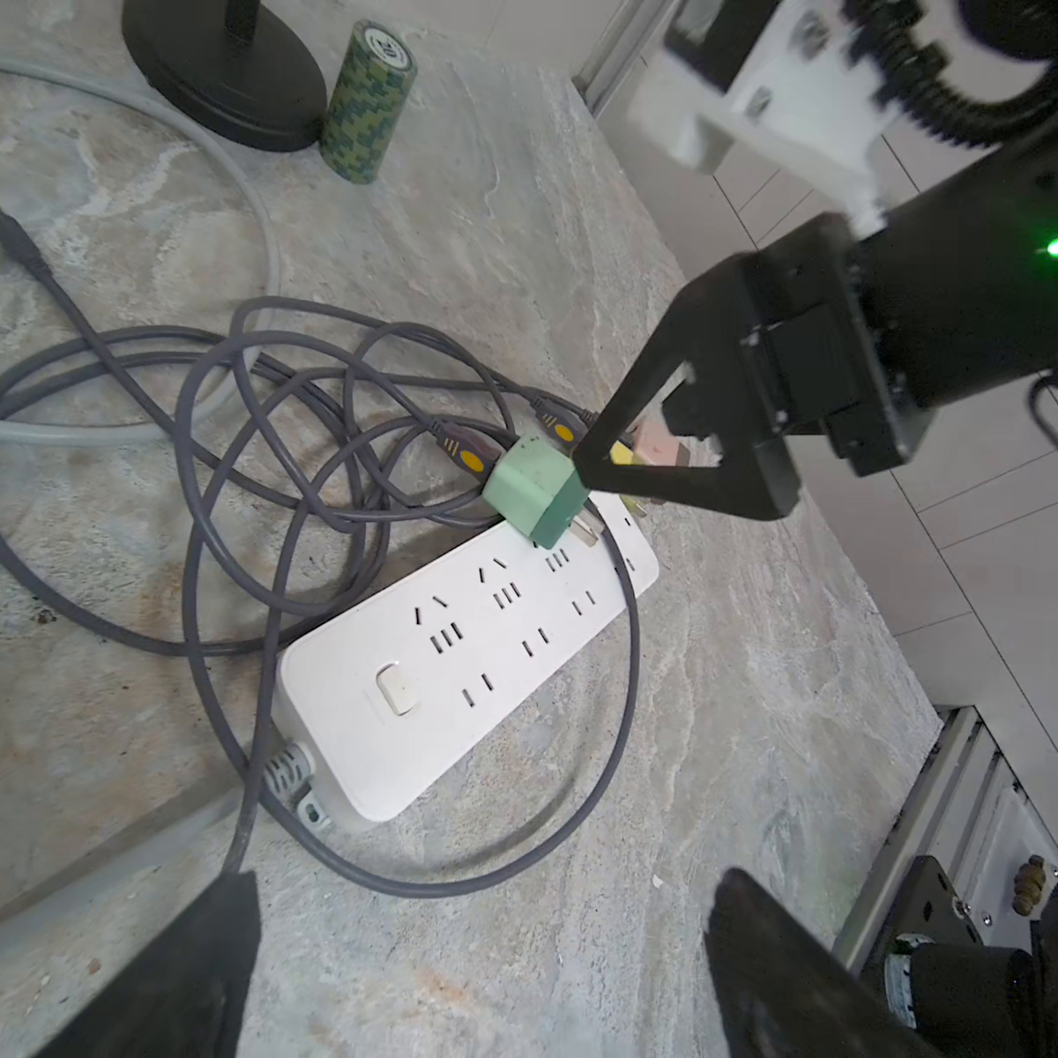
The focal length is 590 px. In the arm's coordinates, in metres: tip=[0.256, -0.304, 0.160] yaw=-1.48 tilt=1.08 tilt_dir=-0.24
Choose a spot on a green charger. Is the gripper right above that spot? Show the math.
Green charger: pixel (533, 487)
Going straight down, the gripper lands at: (263, 904)
Gap right in the image: about 0.085 m
Gap up in the image: about 0.165 m
Image right, in the arm's axes = (cos(yaw), sin(yaw)) = (cos(-1.48), sin(-1.48)) = (0.091, -0.996)
Image up, in the arm's axes = (-sin(yaw), cos(yaw)) = (0.996, 0.091)
Move = gap right * image right + gap up * image up = 0.085 * (0.091, -0.996) + 0.165 * (0.996, 0.091) = (0.172, -0.070) m
Target = tip + move = (0.256, -0.304) + (0.172, -0.070) = (0.428, -0.374) m
Length of the move = sqrt(0.172^2 + (-0.070)^2) = 0.186 m
Lined up (within 0.02 m)? 0.186 >= 0.02, so no
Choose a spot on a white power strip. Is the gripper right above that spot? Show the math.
White power strip: pixel (404, 681)
Going straight down, the gripper lands at: (263, 904)
Gap right in the image: about 0.033 m
Gap up in the image: about 0.071 m
Image right, in the arm's axes = (cos(yaw), sin(yaw)) = (cos(-1.48), sin(-1.48)) = (0.091, -0.996)
Image up, in the arm's axes = (-sin(yaw), cos(yaw)) = (0.996, 0.091)
Move = gap right * image right + gap up * image up = 0.033 * (0.091, -0.996) + 0.071 * (0.996, 0.091) = (0.074, -0.026) m
Target = tip + move = (0.256, -0.304) + (0.074, -0.026) = (0.330, -0.330) m
Length of the move = sqrt(0.074^2 + (-0.026)^2) = 0.078 m
Lined up (within 0.02 m)? 0.078 >= 0.02, so no
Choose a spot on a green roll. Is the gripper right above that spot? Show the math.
Green roll: pixel (375, 78)
Going straight down, the gripper lands at: (263, 904)
Gap right in the image: about -0.023 m, after correcting for the viewing angle (in raw pixels, the point is right of the landing spot)
Gap up in the image: about 0.377 m
Image right, in the arm's axes = (cos(yaw), sin(yaw)) = (cos(-1.48), sin(-1.48)) = (0.091, -0.996)
Image up, in the arm's axes = (-sin(yaw), cos(yaw)) = (0.996, 0.091)
Move = gap right * image right + gap up * image up = -0.023 * (0.091, -0.996) + 0.377 * (0.996, 0.091) = (0.373, 0.057) m
Target = tip + move = (0.256, -0.304) + (0.373, 0.057) = (0.629, -0.247) m
Length of the move = sqrt(0.373^2 + 0.057^2) = 0.377 m
Lined up (within 0.02 m)? 0.377 >= 0.02, so no
